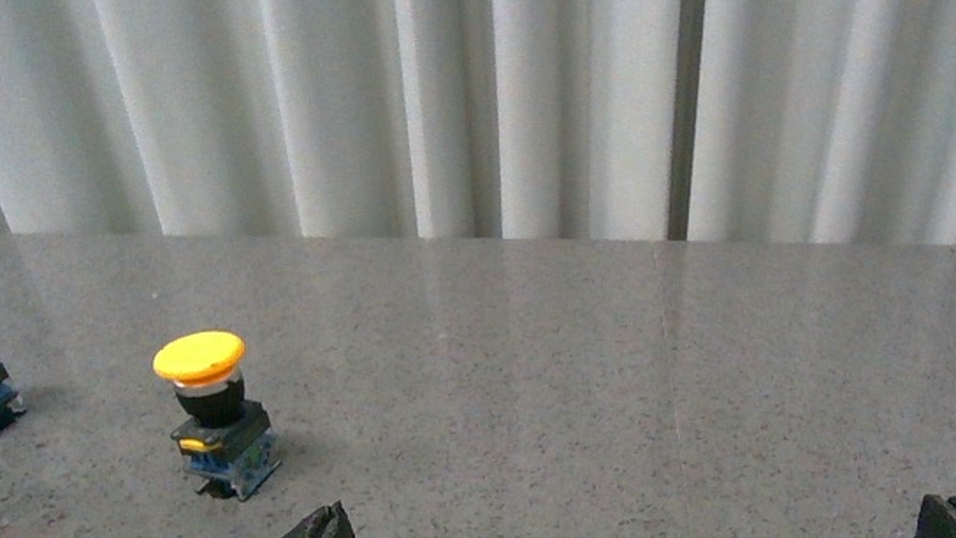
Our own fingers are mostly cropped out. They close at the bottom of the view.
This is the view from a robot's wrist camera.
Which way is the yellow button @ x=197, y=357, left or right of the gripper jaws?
left
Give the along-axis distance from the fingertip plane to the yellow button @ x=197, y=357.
19.4cm
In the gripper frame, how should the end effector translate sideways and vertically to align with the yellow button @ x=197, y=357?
16.9cm left, 8.3cm down
